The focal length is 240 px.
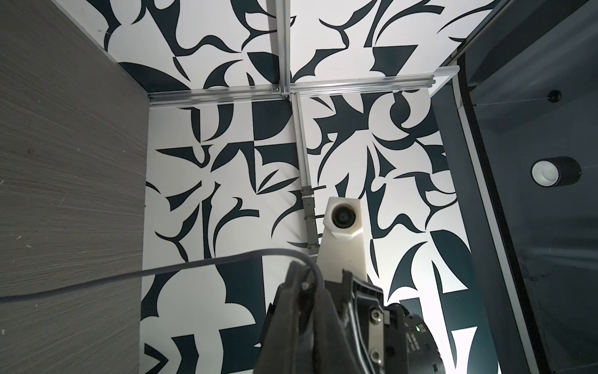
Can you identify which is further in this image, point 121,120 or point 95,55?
point 121,120

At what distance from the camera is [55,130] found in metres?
0.40

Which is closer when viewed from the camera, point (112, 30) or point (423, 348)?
point (423, 348)

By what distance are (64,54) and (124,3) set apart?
146 millimetres

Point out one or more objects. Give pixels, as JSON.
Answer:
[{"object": "thin grey cable", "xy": [174, 269]}]

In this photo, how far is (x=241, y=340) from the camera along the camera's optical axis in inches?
26.55

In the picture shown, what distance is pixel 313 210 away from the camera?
0.71 meters

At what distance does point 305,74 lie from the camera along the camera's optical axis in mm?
734

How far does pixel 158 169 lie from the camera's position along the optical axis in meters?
0.74

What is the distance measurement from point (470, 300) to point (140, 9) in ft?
3.56

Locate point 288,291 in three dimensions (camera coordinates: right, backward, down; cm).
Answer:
(-0.4, -9.6, 3.8)

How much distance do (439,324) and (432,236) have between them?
0.23 metres

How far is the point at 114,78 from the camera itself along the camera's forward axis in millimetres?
554

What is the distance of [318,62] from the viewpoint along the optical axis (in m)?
0.68

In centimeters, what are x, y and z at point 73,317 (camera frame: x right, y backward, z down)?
(-38.2, -41.9, 20.6)

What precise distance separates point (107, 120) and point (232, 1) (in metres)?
0.37

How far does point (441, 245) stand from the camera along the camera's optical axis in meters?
0.73

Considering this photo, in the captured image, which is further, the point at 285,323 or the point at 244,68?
the point at 244,68
